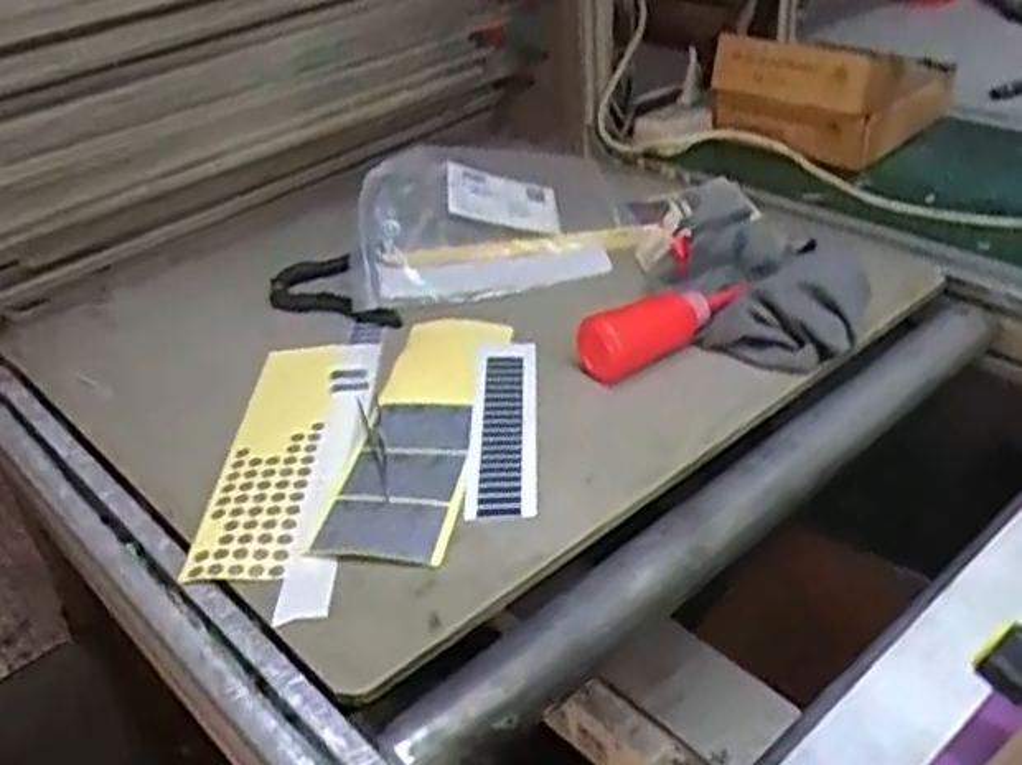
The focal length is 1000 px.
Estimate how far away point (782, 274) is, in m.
0.777
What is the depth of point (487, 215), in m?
0.922
